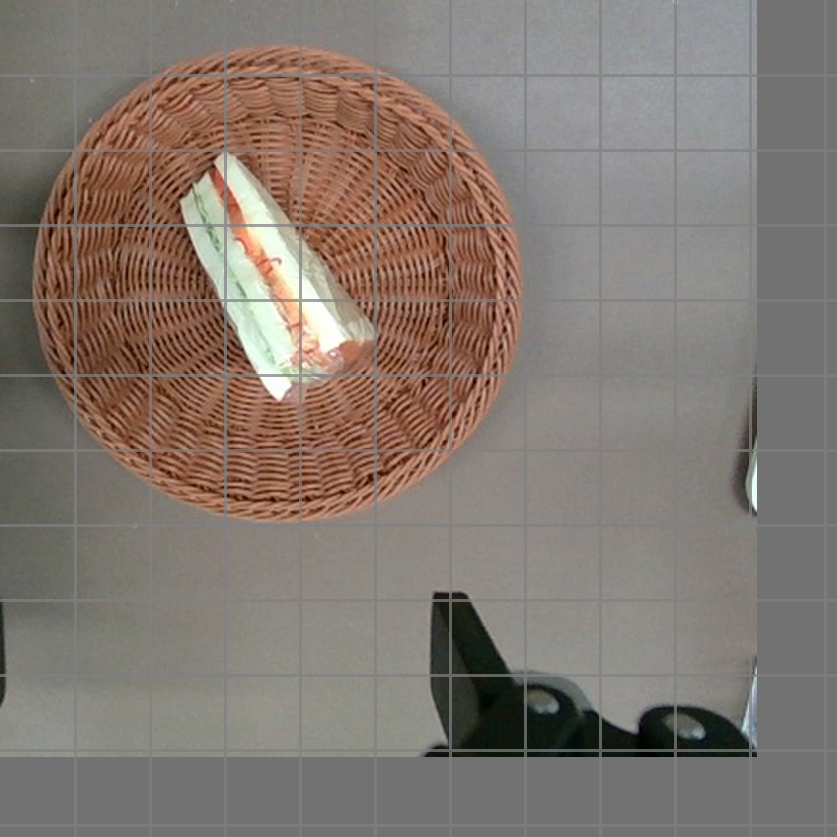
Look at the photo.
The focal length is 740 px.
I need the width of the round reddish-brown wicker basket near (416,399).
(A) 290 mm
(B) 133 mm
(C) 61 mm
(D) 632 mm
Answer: (A)
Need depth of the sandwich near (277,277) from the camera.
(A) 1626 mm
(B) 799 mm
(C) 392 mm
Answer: (C)
